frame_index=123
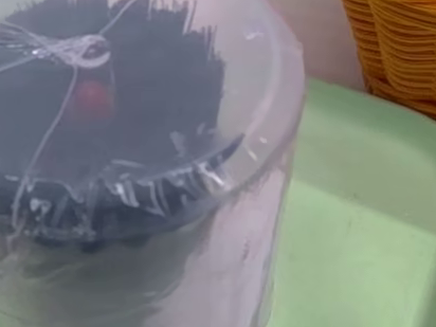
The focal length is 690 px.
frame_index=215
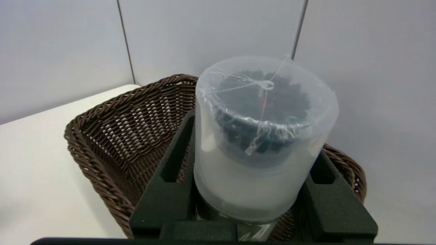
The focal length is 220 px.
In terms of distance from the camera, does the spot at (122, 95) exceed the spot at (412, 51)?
yes

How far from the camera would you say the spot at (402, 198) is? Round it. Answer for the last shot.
21 centimeters

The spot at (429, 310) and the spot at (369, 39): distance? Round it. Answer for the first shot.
9 centimeters

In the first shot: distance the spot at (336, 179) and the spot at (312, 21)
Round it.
9 centimeters

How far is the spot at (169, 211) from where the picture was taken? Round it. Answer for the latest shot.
6 centimeters

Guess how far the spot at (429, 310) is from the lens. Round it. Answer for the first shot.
22 centimeters

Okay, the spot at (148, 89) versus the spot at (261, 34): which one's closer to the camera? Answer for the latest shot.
the spot at (261, 34)

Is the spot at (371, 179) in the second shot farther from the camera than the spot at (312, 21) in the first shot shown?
no

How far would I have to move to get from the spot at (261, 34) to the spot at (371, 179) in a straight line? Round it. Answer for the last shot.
19 centimeters

